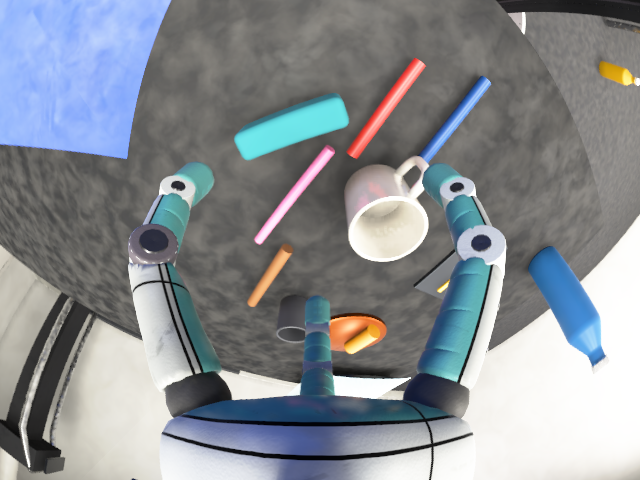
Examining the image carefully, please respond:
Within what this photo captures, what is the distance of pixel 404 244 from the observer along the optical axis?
0.971 ft

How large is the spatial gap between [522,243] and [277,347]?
25.51 inches

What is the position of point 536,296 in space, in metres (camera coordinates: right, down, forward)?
(2.189, 0.571, 1.836)

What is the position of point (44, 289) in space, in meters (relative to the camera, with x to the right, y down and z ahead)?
(-3.188, 0.573, 1.599)

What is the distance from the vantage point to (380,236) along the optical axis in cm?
32.3

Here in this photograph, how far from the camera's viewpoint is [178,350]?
0.145ft

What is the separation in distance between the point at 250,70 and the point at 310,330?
0.874 feet

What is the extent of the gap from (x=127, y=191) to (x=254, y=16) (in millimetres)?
319

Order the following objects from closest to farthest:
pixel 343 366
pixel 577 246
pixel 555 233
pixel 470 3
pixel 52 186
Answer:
pixel 470 3 → pixel 52 186 → pixel 555 233 → pixel 577 246 → pixel 343 366

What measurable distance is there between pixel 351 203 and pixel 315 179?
0.237 feet

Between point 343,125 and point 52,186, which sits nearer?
point 343,125

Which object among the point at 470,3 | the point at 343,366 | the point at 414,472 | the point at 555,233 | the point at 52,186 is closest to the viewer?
the point at 414,472

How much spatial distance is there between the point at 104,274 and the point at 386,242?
2.098ft

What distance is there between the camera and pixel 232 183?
323mm

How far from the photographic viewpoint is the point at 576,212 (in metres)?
0.342

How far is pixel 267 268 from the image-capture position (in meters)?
0.431

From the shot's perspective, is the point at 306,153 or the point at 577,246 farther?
the point at 577,246

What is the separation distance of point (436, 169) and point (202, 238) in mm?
381

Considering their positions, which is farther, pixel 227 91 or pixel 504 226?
pixel 504 226

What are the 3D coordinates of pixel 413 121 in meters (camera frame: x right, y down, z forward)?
(0.113, -0.144, 0.268)

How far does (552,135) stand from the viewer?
25.1 centimetres

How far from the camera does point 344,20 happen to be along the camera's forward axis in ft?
0.633

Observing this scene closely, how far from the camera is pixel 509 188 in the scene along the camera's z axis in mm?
320
